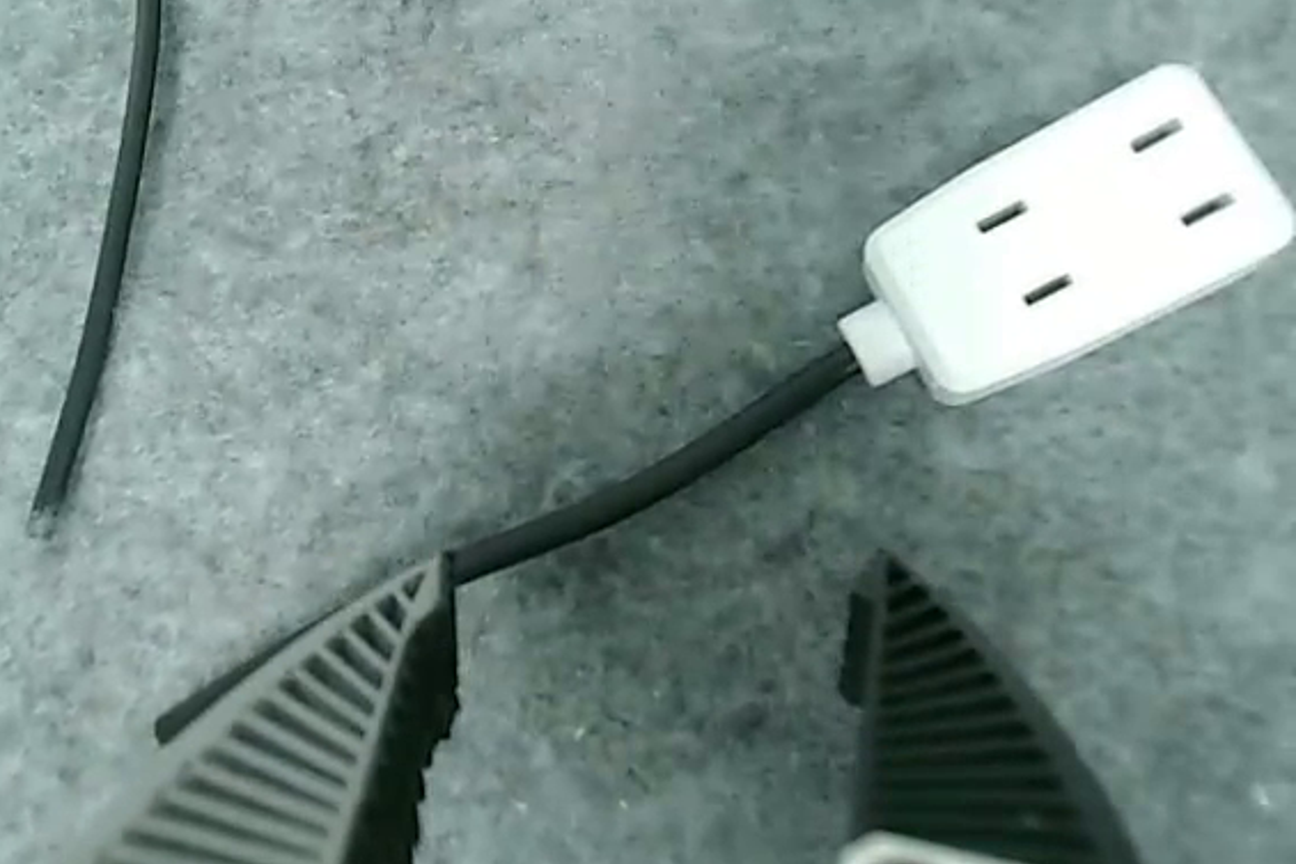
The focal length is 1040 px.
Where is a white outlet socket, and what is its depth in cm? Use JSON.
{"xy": [1076, 230], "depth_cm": 13.4}
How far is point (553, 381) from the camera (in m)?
0.158
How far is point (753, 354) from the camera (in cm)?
15.4
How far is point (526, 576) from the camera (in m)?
0.155
